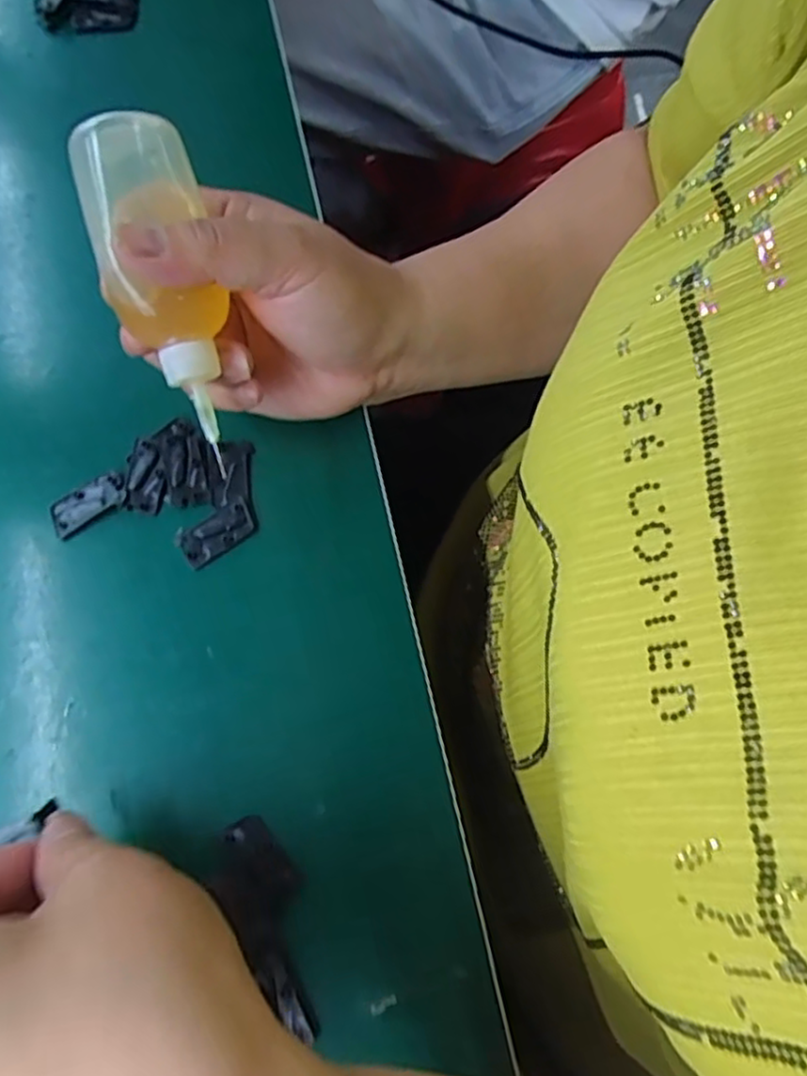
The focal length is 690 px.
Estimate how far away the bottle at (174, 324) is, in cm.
24.5
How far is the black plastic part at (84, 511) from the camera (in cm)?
30.4
